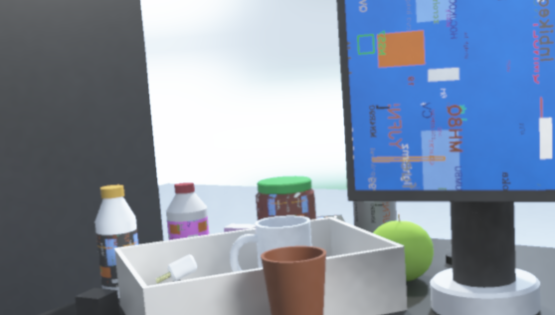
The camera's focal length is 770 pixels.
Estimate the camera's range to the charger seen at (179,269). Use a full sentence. Along the camera's viewing axis, the charger seen at (179,269) is 0.903 metres out.
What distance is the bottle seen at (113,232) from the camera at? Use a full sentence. By my estimate, the bottle seen at (113,232) is 0.991 metres from the camera.
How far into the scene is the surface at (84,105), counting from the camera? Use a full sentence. By my estimate, the surface at (84,105) is 1.389 metres from the camera.
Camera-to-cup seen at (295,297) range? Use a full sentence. The photo places the cup seen at (295,297) at a depth of 0.750 metres.
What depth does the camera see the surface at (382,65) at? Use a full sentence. The z-distance from the camera to the surface at (382,65) is 0.740 metres.
